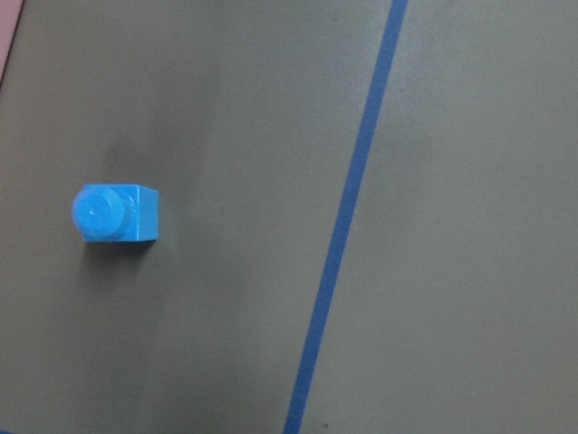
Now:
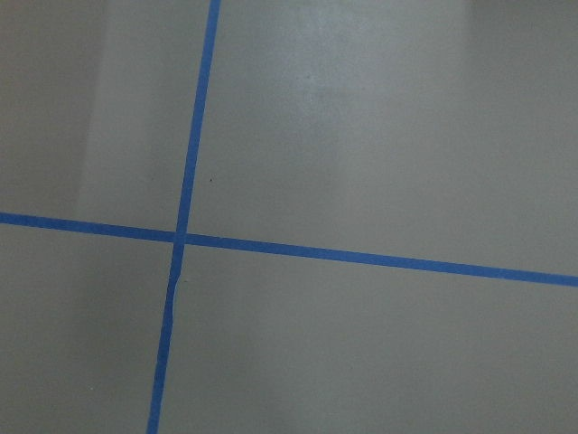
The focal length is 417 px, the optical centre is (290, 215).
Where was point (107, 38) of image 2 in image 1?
[198, 191]
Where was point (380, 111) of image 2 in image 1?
out of view
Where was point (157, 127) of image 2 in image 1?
[256, 336]
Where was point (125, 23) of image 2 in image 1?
[226, 171]
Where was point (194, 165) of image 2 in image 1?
[303, 399]
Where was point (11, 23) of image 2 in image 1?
[60, 153]
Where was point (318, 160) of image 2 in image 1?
[484, 412]
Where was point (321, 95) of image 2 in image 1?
[501, 313]
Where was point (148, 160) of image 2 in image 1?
[238, 384]
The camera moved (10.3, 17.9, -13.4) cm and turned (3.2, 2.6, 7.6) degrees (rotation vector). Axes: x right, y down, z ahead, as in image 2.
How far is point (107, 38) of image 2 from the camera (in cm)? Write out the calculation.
In image 1: (198, 191)
Lens distortion: small
Corrected for the turn = (198, 191) rotated by (-3.2, -2.6, -7.6) degrees = (177, 228)
Parallax in y = 228 - 38 = 190 px
Pixels from centre = 228 - 215 = 13 px
Depth = (focal length * move down - pixels from centre * move ahead) / parallax = (417 * 17.9 - 13 * (-13.4)) / 190 = (7464.3 - (-174.2)) / 190 = 7638.5 / 190 = 40.2 cm
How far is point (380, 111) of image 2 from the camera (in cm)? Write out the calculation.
In image 1: out of view, so can't triangulate
Depth by eye: about 41.1 cm
